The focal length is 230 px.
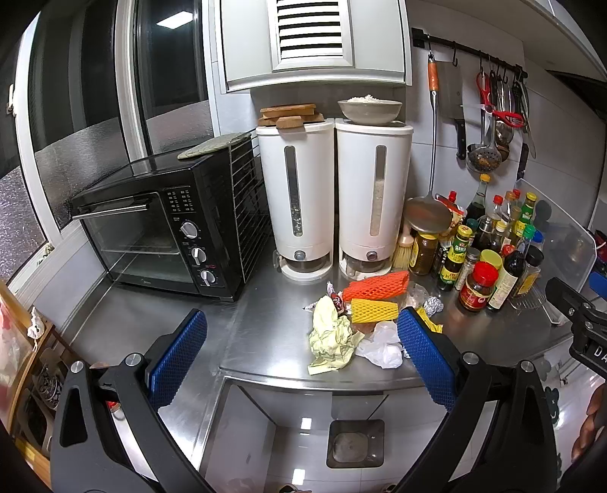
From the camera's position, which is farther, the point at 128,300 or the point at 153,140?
the point at 153,140

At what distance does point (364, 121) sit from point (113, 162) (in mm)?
885

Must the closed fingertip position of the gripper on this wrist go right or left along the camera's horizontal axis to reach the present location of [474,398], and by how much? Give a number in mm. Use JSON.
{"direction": "right", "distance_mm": 53}

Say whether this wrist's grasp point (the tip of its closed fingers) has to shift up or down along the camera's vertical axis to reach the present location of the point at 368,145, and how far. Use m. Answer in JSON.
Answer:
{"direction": "up", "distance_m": 0.220}

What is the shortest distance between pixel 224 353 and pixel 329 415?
1.449 ft

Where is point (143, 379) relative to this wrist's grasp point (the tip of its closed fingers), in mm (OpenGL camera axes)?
(-60, -16, 69)

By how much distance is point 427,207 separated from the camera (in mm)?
479

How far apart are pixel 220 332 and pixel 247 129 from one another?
613mm

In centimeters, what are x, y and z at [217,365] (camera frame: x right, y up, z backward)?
(-18.2, -25.5, -42.3)

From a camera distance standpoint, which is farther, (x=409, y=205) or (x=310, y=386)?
(x=409, y=205)

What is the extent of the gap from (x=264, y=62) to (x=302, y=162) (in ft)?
0.869

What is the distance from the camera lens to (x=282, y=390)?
39.7 cm

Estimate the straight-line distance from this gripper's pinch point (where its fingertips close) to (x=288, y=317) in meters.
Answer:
0.417

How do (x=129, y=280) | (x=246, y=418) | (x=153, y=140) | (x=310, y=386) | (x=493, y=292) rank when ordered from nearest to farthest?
(x=310, y=386)
(x=493, y=292)
(x=246, y=418)
(x=129, y=280)
(x=153, y=140)

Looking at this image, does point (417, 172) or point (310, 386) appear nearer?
point (310, 386)

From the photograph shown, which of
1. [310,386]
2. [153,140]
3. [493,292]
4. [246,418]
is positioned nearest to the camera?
[310,386]

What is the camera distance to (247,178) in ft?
1.802

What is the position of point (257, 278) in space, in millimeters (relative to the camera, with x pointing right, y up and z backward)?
(-129, -96, -639)

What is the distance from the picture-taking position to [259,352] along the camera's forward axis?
1.478 feet

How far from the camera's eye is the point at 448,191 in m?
0.595

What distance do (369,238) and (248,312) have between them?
13.23 inches

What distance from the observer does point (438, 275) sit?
22.53 inches

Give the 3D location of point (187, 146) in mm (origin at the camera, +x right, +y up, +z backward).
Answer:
(-450, 379, -766)

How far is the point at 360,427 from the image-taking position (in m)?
0.648

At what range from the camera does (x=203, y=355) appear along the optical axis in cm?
44.1

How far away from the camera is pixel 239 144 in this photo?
0.462 meters

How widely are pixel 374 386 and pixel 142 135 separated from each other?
3.767 feet
